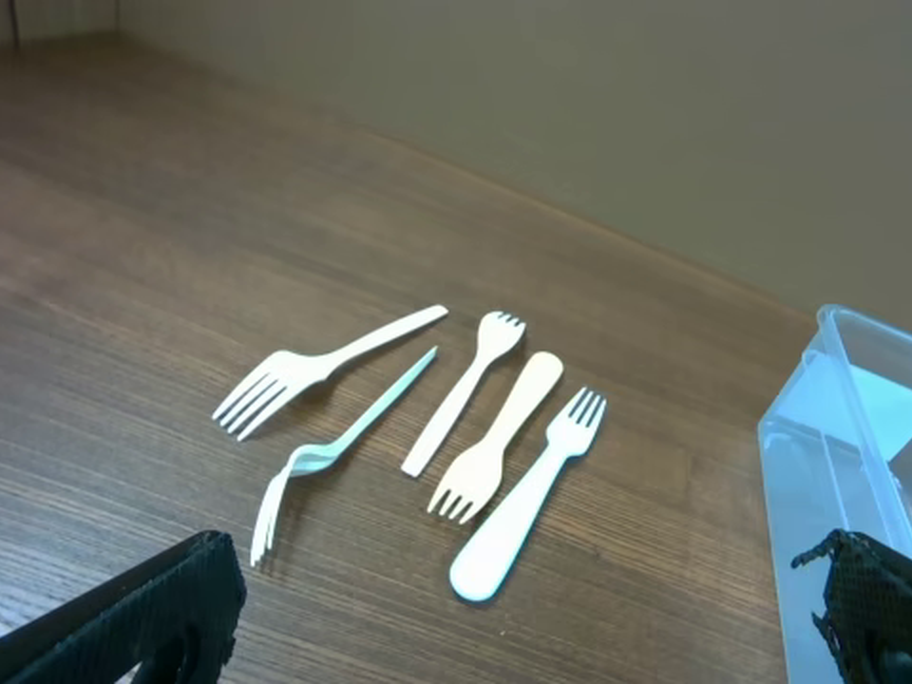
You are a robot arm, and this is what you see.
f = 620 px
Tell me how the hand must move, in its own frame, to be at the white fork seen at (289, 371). The TCP reaches the white fork seen at (289, 371) after a tool-frame translation of 12.6 cm to the left, 7.9 cm down and 20.5 cm forward.
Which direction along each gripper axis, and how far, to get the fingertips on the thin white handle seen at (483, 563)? Move the gripper 2.4 cm to the left, 13.8 cm down and 13.4 cm forward.
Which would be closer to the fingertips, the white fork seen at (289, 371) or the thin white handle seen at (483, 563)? Go with the thin white handle.
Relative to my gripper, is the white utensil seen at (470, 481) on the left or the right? Left!
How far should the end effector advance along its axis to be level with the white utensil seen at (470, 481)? The white utensil seen at (470, 481): 17.7 cm.
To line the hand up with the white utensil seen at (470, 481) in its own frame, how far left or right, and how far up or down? To line the gripper up with the white utensil seen at (470, 481) in its own frame, it should move 3.3 cm to the left and 12.6 cm down.
